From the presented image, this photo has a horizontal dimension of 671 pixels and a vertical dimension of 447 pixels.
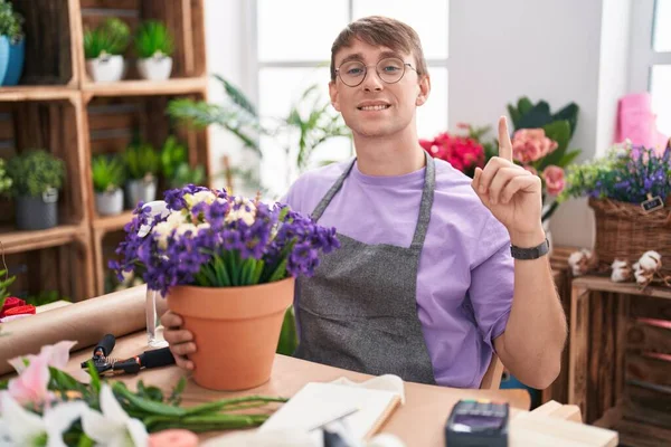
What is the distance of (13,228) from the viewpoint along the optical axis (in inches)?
124

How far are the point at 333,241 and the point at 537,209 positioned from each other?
42cm

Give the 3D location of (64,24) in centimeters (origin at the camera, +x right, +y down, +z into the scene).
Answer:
(-102, -75, 305)

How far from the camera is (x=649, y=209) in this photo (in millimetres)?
2424

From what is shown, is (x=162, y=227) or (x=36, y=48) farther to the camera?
(x=36, y=48)

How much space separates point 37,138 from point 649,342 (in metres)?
2.46

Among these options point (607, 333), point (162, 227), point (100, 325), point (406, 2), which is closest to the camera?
point (162, 227)

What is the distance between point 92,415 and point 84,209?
2313mm

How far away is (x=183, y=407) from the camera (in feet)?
4.07

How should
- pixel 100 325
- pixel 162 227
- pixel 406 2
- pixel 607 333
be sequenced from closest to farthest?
pixel 162 227 → pixel 100 325 → pixel 607 333 → pixel 406 2

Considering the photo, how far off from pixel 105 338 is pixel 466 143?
64.2 inches

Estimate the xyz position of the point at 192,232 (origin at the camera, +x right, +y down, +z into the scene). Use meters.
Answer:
(-0.21, 0.01, 1.20)

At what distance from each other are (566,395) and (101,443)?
213cm

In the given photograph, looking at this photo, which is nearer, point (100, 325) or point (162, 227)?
point (162, 227)

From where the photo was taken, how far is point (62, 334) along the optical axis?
57.6 inches

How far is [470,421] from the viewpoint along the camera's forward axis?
1.05m

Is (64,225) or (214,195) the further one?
(64,225)

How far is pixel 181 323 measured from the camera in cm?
131

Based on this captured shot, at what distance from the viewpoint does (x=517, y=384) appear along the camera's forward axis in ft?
9.37

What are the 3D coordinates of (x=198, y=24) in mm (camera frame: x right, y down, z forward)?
(-603, -878, 3572)

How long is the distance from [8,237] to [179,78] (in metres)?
1.04

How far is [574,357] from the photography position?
2.67 metres

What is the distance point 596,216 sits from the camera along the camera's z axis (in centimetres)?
258
